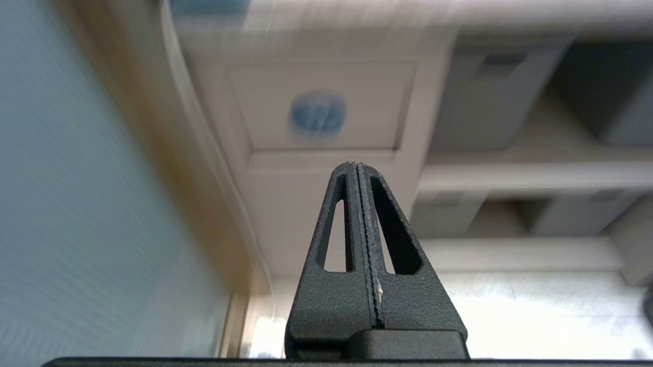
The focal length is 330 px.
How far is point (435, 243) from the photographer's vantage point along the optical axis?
3.583ft

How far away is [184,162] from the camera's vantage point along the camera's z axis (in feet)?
2.008

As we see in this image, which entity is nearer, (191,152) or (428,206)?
(191,152)

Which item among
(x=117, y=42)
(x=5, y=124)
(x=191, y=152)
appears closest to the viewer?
(x=5, y=124)

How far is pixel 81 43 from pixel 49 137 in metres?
0.121

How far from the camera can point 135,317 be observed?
0.529 meters

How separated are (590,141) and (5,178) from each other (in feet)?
3.559

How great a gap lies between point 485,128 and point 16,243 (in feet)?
2.669

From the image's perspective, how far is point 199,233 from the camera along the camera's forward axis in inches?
28.87

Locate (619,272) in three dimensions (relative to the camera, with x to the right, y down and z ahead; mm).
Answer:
(931, 273, 1042)

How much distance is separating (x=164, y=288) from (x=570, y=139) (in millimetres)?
980

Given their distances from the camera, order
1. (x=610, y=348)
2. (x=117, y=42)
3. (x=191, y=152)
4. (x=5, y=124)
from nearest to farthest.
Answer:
1. (x=5, y=124)
2. (x=117, y=42)
3. (x=191, y=152)
4. (x=610, y=348)

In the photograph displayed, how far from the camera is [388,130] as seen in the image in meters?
0.625

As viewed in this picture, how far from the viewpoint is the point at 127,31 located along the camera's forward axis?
1.378 feet

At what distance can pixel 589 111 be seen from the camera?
85.8cm

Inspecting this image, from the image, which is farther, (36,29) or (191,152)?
(191,152)

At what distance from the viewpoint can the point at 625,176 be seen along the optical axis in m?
0.731

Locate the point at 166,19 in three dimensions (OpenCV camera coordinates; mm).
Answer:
(-205, -213, 416)

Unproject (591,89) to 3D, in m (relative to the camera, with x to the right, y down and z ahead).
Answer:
(0.686, -0.253, 0.849)

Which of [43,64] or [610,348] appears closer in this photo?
[43,64]

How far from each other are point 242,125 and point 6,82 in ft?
1.087

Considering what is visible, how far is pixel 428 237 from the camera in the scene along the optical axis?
3.649 ft

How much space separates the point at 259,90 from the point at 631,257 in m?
1.210
